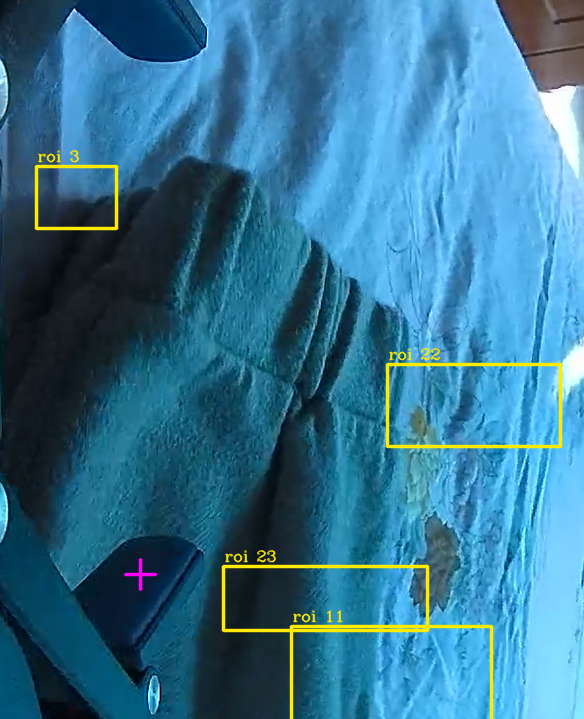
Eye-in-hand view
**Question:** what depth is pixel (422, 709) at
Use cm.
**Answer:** 37.6

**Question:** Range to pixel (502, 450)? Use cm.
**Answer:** 47.8

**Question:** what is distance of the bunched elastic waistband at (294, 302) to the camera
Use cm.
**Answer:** 21.1

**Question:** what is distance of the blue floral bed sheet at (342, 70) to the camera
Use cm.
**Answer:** 29.7

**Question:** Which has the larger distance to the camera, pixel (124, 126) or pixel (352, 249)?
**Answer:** pixel (352, 249)

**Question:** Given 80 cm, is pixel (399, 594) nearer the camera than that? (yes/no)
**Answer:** Yes.

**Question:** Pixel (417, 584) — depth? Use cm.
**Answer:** 37.8

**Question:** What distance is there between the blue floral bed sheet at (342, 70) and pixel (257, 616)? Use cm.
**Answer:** 22.4

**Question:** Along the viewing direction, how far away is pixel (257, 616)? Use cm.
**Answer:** 20.7

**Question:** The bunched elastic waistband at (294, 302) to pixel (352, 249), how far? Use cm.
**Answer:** 10.9

